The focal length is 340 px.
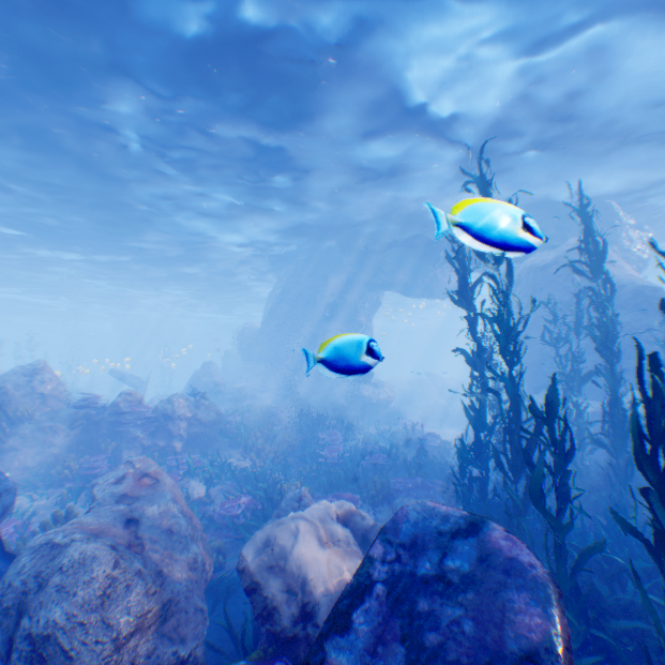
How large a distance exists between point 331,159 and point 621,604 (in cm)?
1485

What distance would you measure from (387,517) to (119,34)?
48.5ft

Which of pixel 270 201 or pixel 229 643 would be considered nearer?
pixel 229 643

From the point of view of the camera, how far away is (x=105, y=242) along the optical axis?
2289 cm

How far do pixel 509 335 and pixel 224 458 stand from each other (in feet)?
34.5

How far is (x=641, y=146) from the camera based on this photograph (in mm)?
13194

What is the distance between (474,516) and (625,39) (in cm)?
1250

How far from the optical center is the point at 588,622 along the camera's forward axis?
4.33 m

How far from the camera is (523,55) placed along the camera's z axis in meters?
9.35

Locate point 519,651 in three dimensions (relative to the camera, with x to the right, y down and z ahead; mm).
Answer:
(1409, 2398, 2543)

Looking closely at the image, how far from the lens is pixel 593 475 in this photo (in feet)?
34.7

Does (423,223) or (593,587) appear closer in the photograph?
(593,587)

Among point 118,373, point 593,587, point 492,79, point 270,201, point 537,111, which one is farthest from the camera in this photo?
point 118,373

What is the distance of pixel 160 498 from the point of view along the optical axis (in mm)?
6881

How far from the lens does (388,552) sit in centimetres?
366

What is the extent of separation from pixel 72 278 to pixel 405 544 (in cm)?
3823

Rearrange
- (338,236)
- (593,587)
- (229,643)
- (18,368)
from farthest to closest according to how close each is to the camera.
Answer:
1. (338,236)
2. (18,368)
3. (229,643)
4. (593,587)

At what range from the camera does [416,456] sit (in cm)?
1542

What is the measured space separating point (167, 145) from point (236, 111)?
3472 mm

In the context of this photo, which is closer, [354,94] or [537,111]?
[354,94]

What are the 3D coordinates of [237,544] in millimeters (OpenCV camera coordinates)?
(-2503, 5580, 8992)

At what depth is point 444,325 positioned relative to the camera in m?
67.8

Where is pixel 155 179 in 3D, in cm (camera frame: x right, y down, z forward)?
(-785, -681, 1537)
